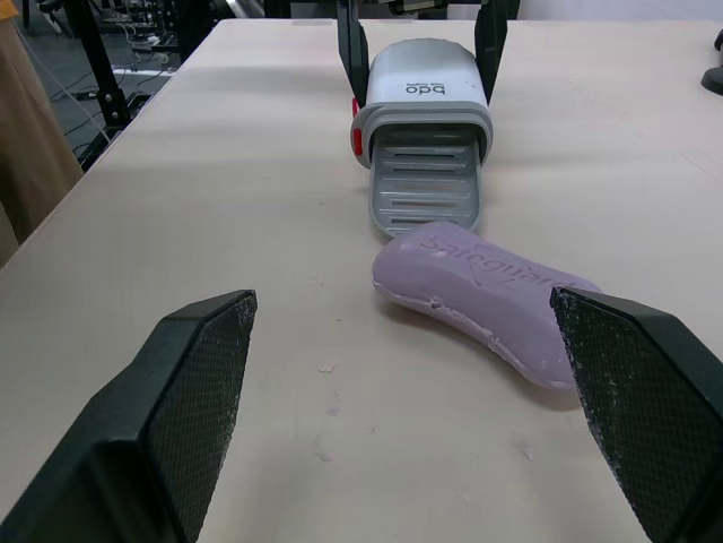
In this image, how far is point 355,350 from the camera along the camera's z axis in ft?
0.53

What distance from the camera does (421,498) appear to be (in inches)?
4.83

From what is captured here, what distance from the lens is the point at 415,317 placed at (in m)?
0.17

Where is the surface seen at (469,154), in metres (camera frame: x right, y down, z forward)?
(0.054, -0.062, 0.226)

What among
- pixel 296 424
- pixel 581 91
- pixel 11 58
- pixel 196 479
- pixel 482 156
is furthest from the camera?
pixel 11 58

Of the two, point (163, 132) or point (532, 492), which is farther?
point (163, 132)

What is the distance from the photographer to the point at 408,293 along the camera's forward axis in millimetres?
160

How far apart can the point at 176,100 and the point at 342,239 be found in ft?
0.81

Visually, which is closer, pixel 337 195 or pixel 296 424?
pixel 296 424

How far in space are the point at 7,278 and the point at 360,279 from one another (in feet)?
0.52

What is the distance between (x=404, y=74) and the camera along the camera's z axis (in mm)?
231

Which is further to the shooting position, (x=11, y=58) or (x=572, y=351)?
(x=11, y=58)

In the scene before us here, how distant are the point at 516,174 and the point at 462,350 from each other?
14.5 cm

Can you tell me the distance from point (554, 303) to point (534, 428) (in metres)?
0.05

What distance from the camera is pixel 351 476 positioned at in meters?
0.13

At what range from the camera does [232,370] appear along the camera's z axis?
0.284 ft

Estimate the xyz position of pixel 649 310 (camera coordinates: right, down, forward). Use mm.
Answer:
(50, 6, 76)

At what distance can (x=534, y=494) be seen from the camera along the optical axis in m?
0.12

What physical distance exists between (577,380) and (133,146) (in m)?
0.31

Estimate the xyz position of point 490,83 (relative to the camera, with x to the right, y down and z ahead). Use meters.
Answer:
(0.074, -0.111, 0.254)

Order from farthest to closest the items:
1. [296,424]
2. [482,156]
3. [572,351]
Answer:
[482,156] → [296,424] → [572,351]

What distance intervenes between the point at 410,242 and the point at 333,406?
2.60 inches

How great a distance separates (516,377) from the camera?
0.15m
